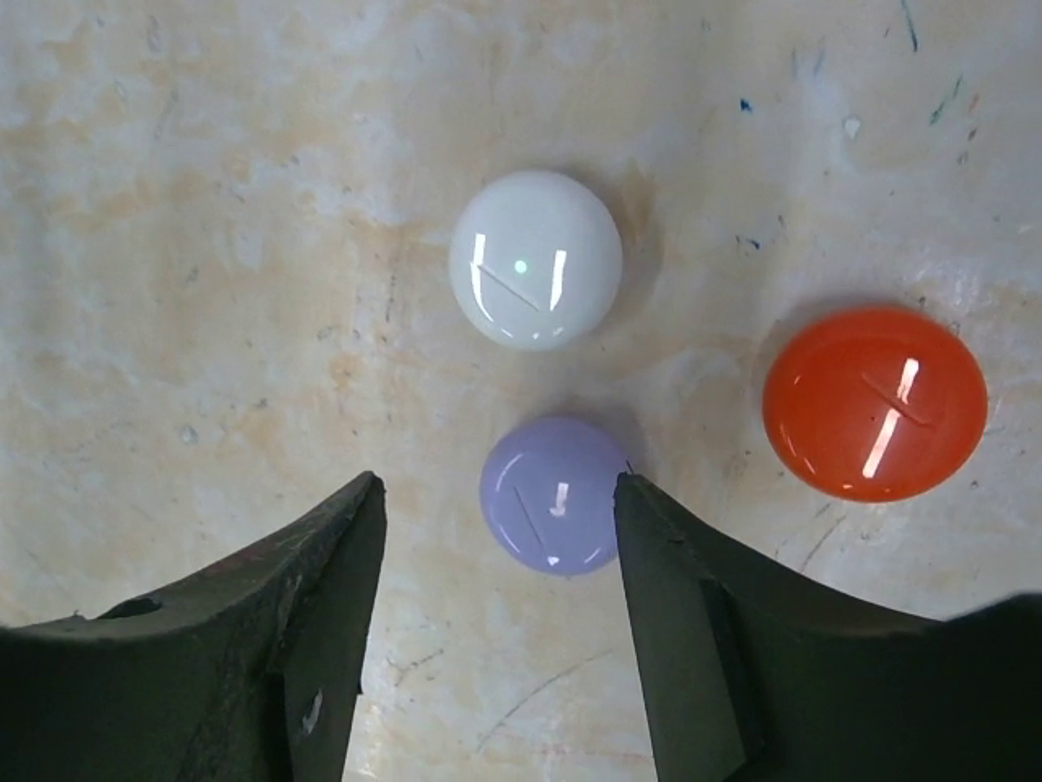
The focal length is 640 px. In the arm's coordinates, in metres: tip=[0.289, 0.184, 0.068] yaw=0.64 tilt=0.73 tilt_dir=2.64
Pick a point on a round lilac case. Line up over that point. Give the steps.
Round lilac case: pixel (551, 473)
Where the gripper would land: (553, 438)
Offset right in the picture ≈ 0.000 m
Offset up in the picture ≈ -0.010 m
Picture right, in the arm's axes = (cos(yaw), sin(yaw)) = (cos(0.64), sin(0.64)) = (0.802, 0.597)
Picture up, in the arm's axes = (-sin(yaw), cos(yaw)) = (-0.597, 0.802)
Move = offset right * picture right + offset up * picture up = 0.000 * (0.802, 0.597) + (-0.010) * (-0.597, 0.802) = (0.006, -0.008) m
Target = tip + move = (0.289, 0.184) + (0.006, -0.008) = (0.295, 0.176) m
Distance to move = sqrt(0.006^2 + (-0.008)^2) = 0.010 m
Lined up before moving (within 0.02 m)? 0.010 < 0.02, so yes
